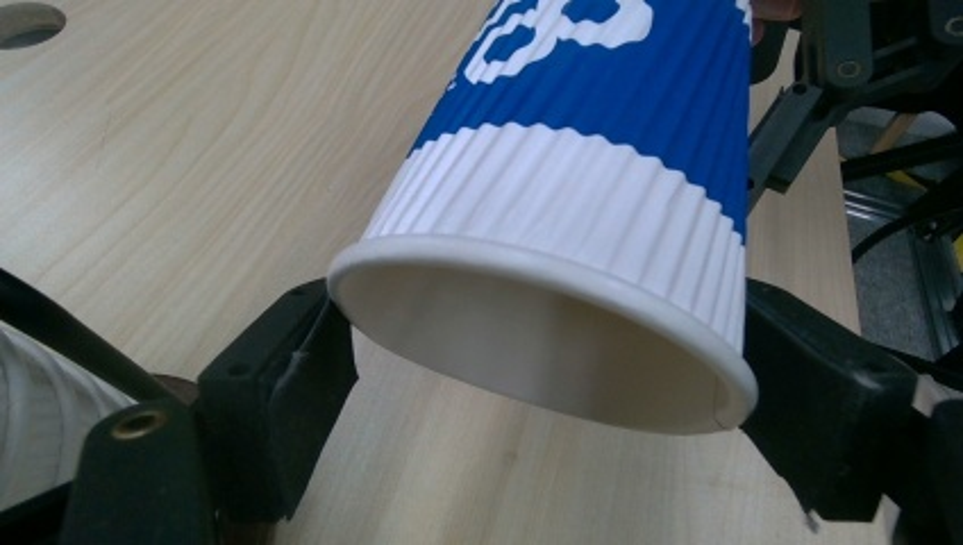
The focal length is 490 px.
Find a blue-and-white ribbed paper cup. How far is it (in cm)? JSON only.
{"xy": [539, 273], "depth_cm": 5.1}
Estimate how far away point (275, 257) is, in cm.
23.5
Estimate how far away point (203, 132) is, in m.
0.28
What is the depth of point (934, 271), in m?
1.23
